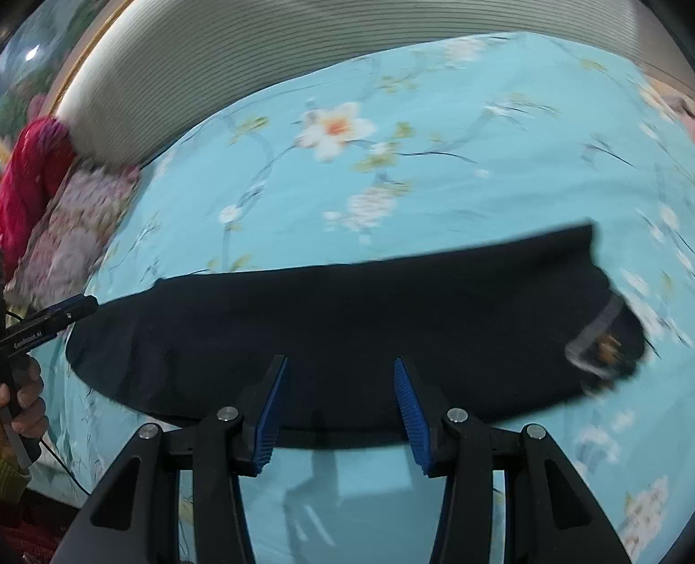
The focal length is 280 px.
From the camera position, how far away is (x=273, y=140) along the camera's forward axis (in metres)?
0.34

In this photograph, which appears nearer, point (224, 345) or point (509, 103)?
point (224, 345)

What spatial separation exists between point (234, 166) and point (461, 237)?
12.66 inches

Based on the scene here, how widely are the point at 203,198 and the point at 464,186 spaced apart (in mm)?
342

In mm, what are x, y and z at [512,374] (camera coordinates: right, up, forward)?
(90, -50, 125)

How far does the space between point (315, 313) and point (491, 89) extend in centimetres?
34.4

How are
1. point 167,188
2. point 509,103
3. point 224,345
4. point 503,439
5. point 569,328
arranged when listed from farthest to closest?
point 167,188 > point 509,103 > point 224,345 > point 569,328 > point 503,439

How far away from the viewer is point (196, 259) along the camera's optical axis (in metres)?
0.30

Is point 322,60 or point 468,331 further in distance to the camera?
point 322,60

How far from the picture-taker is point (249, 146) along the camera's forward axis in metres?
0.35

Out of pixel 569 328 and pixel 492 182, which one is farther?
pixel 492 182

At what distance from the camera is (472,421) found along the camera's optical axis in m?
0.07

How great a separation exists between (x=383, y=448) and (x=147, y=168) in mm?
696

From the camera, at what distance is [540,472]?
0.05 m

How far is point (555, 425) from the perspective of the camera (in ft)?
0.36

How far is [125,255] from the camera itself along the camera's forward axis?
0.39m

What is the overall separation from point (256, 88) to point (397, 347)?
0.49 meters

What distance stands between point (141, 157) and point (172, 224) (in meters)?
0.33

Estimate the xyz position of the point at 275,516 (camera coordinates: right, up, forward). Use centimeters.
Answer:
(-4.9, -16.3, 13.7)

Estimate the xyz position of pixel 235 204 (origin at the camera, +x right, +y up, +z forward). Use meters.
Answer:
(-0.141, 0.099, 0.321)

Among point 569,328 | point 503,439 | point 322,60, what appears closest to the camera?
point 503,439

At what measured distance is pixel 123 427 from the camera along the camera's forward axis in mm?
209

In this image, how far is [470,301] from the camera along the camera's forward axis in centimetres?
15.4
